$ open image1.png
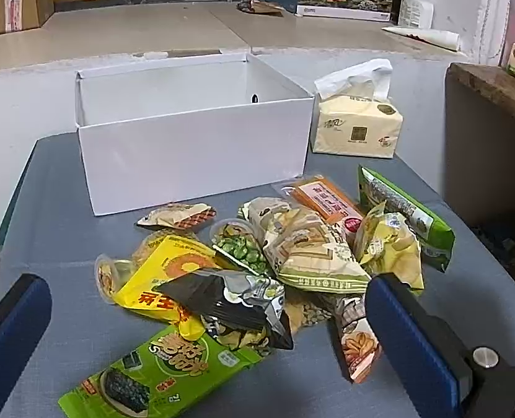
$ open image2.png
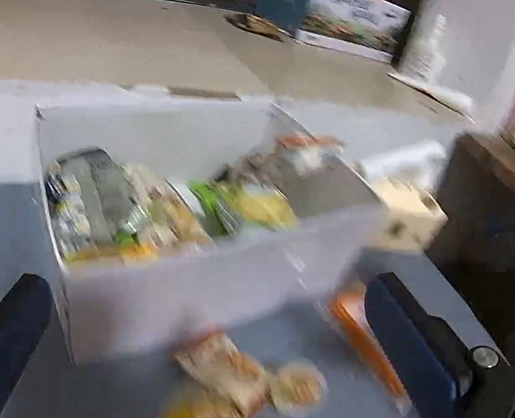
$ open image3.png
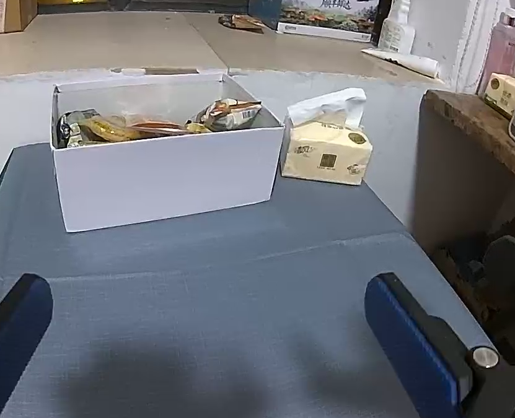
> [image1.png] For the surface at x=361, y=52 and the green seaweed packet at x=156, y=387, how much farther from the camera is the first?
393 millimeters
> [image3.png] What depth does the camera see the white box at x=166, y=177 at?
435 millimeters
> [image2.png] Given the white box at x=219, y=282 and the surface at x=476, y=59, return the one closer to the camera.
the white box at x=219, y=282
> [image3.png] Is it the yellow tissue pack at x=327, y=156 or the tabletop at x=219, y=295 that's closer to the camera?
the tabletop
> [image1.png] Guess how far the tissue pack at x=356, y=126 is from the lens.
543 millimeters
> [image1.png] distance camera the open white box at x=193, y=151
422 millimeters
